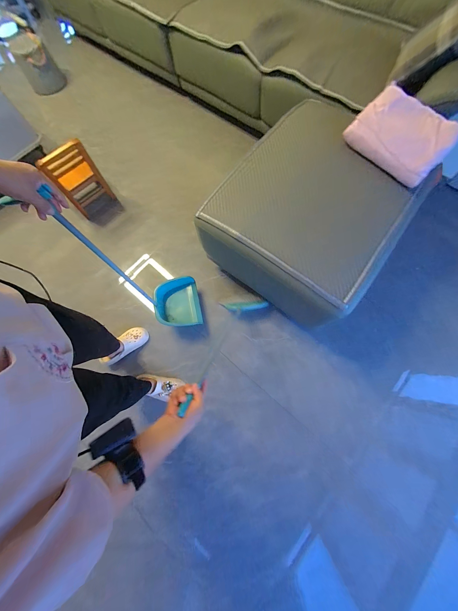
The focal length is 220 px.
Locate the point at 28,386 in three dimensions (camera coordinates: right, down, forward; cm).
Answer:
(-21.8, 8.8, 23.6)

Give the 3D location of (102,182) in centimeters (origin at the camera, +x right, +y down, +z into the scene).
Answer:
(-78.4, -76.1, 134.8)

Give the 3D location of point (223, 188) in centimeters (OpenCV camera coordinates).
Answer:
(-2.4, -50.3, 93.3)

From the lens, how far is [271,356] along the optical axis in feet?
3.91

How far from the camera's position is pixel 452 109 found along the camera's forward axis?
34.27 inches

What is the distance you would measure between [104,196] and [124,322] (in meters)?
0.86

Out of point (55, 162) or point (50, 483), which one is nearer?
point (50, 483)

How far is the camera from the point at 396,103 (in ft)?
2.71

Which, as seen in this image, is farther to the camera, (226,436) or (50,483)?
(226,436)

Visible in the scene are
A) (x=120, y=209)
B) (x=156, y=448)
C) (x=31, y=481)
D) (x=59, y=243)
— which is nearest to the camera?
(x=31, y=481)

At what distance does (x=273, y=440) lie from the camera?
3.633 ft

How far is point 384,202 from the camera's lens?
91.0cm

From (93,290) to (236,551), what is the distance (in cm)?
148.3

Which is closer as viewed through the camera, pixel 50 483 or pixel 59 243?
pixel 50 483

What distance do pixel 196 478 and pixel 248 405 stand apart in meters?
0.41

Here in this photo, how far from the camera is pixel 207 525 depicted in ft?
3.23

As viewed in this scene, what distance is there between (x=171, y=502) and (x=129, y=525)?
0.699ft

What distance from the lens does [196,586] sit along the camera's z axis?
0.92m

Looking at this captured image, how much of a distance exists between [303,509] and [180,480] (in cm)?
59.2

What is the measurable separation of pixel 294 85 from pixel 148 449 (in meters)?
1.80

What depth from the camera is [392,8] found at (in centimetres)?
109.8

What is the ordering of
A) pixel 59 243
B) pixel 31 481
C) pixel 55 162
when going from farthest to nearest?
1. pixel 59 243
2. pixel 55 162
3. pixel 31 481

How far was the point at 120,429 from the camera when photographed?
0.38 metres
